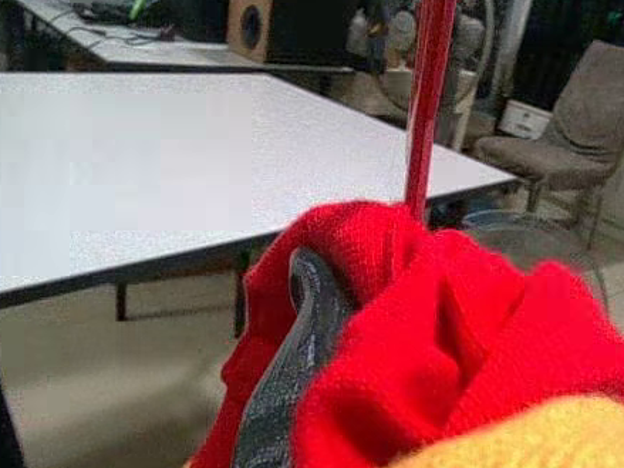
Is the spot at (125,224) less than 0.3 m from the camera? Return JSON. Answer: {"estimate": false}
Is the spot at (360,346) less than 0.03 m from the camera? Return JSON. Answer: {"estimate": false}
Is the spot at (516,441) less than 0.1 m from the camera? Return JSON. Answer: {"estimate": true}
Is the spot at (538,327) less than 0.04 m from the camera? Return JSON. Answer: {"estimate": false}
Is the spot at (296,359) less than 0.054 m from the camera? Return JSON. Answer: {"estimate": false}
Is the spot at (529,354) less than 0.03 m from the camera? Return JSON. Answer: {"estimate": false}
